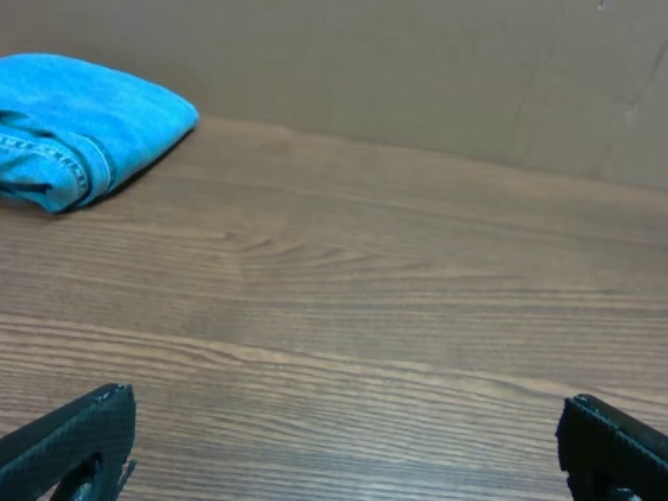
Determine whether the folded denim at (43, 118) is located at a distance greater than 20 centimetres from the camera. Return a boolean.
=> True
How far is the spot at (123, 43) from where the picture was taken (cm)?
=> 55.5 centimetres.
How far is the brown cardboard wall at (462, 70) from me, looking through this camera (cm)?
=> 55.5 centimetres.
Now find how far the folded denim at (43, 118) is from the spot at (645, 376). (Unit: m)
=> 0.540 metres.
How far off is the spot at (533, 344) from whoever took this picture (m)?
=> 0.345 metres.
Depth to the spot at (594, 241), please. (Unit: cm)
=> 48.8 centimetres.
